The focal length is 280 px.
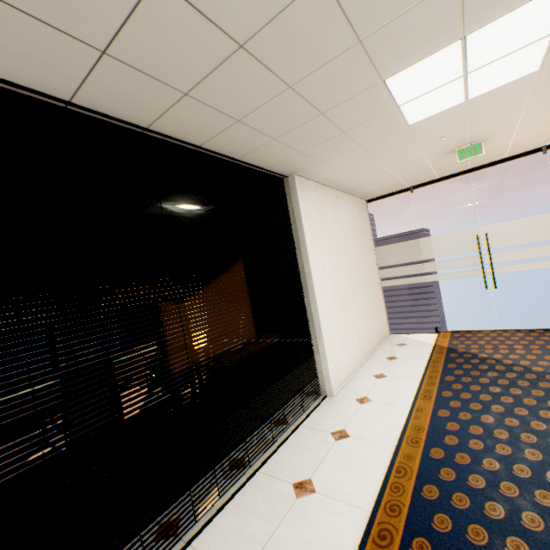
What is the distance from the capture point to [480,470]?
2.07 metres

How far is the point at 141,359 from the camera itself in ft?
6.23

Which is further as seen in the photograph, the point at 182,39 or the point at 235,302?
the point at 235,302

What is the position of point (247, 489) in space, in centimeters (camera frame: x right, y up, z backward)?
(-23, -180, -231)

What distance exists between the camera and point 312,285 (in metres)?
3.67

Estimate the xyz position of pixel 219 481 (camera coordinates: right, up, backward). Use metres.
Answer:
(-0.45, -1.70, -2.26)

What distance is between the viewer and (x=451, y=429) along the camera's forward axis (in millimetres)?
2588

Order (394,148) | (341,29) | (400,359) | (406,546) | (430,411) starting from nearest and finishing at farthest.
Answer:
(341,29) < (406,546) < (430,411) < (394,148) < (400,359)

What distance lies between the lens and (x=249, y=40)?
1.49 meters

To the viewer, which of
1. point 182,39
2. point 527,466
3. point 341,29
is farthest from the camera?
point 527,466

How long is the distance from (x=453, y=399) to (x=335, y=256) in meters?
2.36

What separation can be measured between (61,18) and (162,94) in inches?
23.8

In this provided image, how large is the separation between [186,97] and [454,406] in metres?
3.78

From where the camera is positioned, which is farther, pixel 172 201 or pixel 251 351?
pixel 251 351

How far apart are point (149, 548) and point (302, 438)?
1.55 meters

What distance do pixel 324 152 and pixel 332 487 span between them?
10.6 ft

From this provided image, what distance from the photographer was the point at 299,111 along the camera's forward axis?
2230 mm

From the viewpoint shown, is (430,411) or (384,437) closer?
(384,437)

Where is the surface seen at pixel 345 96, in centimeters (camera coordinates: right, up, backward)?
(55, 139, -215)

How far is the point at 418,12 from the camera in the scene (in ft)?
4.93

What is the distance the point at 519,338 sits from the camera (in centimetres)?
450

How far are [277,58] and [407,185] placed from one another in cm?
457

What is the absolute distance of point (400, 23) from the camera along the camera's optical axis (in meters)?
1.55
